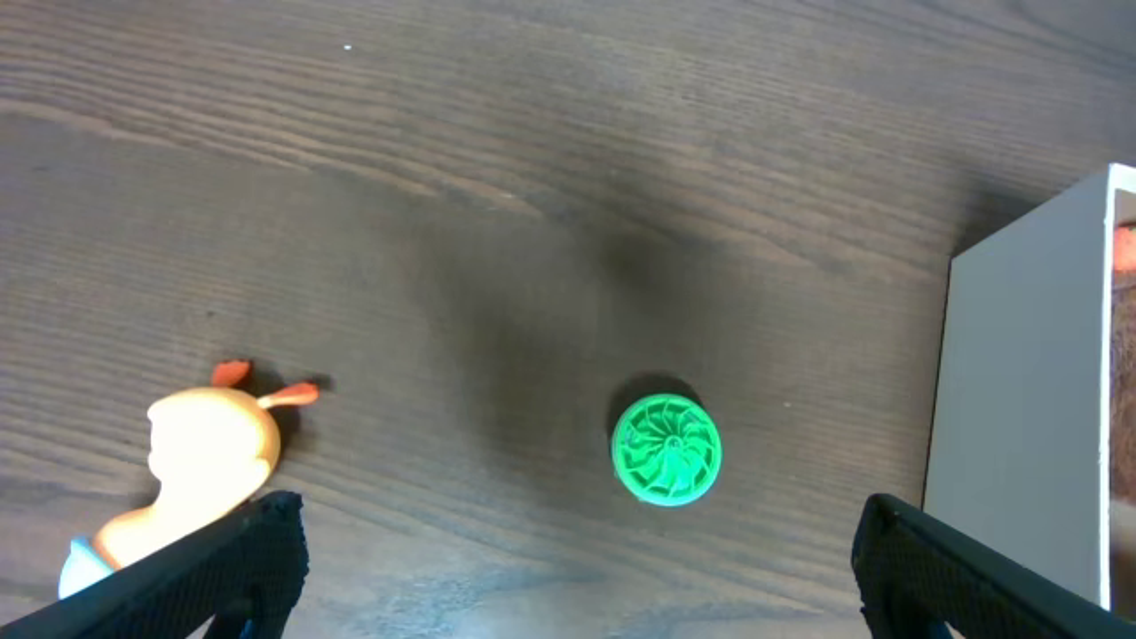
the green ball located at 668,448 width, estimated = 5.1 cm
